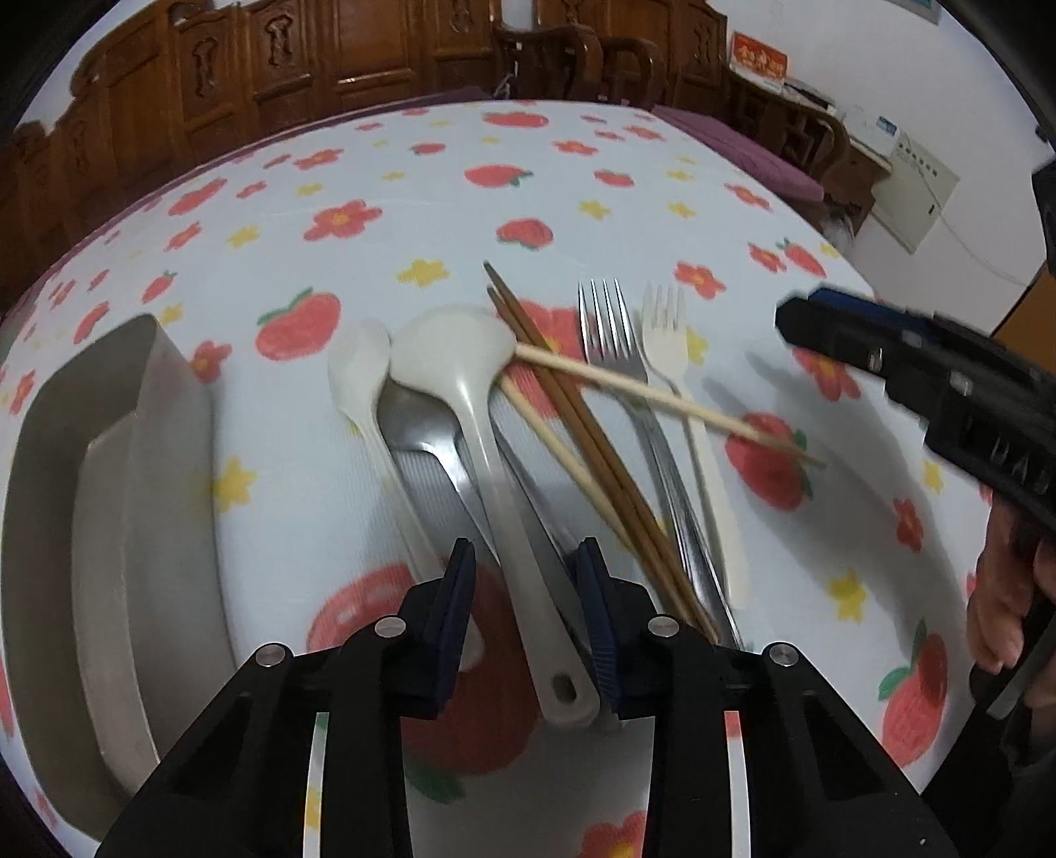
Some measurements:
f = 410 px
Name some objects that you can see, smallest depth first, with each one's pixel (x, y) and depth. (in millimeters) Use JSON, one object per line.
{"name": "wooden chopstick", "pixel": [659, 560], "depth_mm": 132}
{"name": "metal spoon", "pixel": [408, 420], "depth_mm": 146}
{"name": "white ladle", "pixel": [455, 355], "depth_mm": 147}
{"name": "wooden chopstick", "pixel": [579, 473], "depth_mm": 149}
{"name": "white ladle", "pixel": [358, 356], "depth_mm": 154}
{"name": "wooden chopstick", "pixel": [534, 355], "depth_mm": 167}
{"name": "metal fork", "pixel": [609, 338], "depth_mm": 180}
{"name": "white plastic fork", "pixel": [663, 329], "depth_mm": 188}
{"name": "purple seat cushion", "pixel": [783, 178], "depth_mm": 666}

